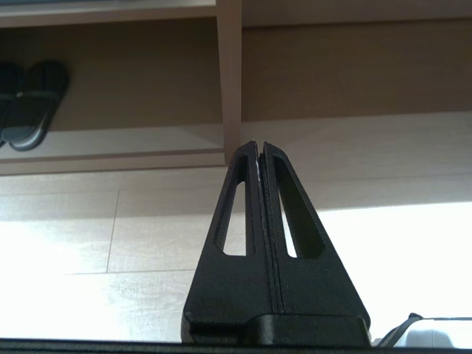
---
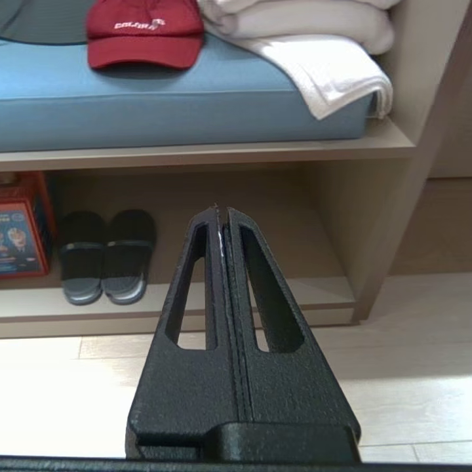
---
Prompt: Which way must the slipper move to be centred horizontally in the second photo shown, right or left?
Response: right

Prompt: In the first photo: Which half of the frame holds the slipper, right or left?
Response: left

